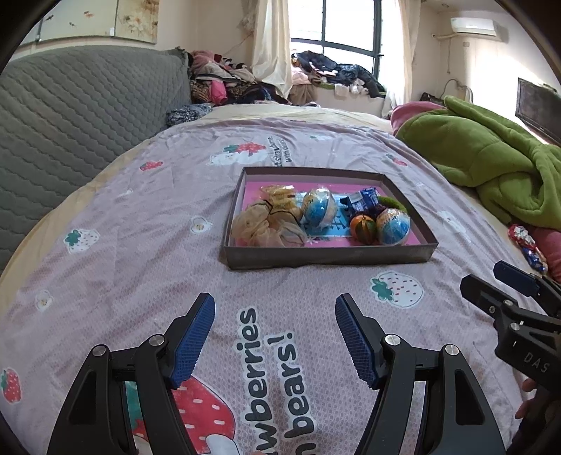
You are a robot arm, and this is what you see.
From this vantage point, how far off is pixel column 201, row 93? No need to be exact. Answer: 1338 mm
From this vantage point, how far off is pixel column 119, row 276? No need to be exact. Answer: 222 mm
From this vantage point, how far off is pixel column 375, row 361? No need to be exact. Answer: 66 mm
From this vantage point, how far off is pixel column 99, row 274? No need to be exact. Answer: 220 mm
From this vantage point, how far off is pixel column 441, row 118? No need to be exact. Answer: 517 mm
